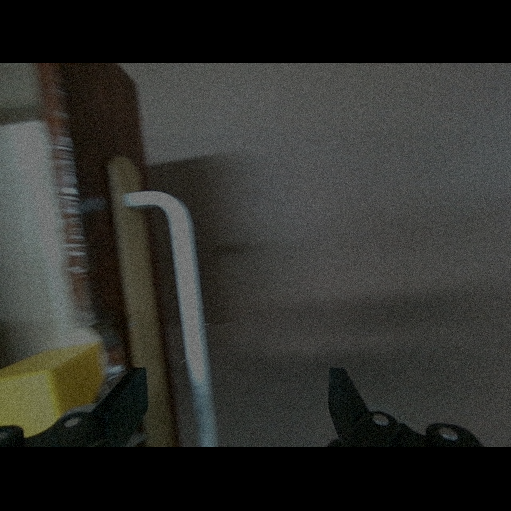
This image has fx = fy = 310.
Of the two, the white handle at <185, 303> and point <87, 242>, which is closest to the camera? point <87, 242>
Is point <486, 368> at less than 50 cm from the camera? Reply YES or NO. YES
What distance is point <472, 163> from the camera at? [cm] about 27.4 cm
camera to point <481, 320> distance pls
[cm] about 28.5 cm
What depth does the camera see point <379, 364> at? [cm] about 30.1 cm
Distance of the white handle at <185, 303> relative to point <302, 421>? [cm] about 21.7 cm
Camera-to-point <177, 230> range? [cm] about 17.0 cm
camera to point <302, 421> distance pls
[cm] about 31.6 cm
